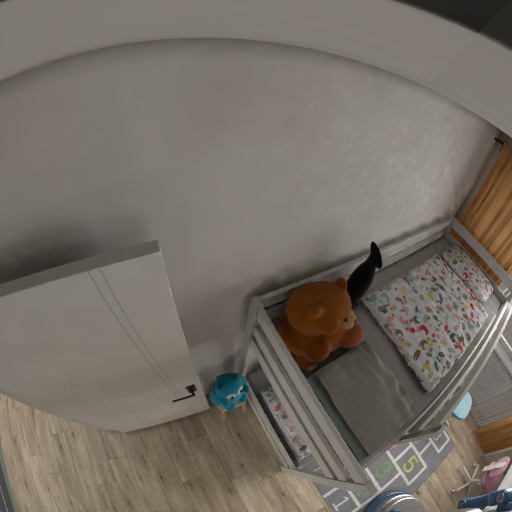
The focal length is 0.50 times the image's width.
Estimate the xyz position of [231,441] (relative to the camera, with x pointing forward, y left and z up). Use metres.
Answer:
(1.803, 0.210, -1.593)

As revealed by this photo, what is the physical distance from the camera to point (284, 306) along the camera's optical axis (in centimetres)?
122.0

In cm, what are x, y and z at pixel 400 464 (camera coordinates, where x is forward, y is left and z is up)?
(163.2, -140.8, -203.1)

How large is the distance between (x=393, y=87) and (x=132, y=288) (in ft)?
3.085

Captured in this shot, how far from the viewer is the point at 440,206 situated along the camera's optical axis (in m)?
1.555

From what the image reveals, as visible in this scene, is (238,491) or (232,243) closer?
(232,243)

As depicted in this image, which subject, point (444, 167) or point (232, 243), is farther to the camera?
point (444, 167)

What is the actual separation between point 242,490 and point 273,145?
7.868 ft

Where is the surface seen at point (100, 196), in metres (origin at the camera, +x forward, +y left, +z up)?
(0.488, 0.345, 0.132)

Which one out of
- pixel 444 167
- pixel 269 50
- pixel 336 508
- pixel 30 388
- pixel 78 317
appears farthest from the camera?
pixel 336 508

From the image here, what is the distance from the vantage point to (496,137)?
1290 mm

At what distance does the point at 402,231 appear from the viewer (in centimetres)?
147.2

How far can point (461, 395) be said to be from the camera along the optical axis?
77.5cm

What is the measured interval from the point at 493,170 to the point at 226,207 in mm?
2177

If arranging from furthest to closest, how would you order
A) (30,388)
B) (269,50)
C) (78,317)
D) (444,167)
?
(444,167) → (30,388) → (78,317) → (269,50)

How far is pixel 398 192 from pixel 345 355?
801mm

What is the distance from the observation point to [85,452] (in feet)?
4.780

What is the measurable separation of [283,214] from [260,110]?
370 mm

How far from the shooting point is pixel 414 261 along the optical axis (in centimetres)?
163.4

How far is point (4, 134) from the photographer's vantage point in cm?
27.4

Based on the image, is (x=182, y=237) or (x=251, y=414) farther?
(x=251, y=414)

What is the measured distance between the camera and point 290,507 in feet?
4.605

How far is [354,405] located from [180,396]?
0.991m
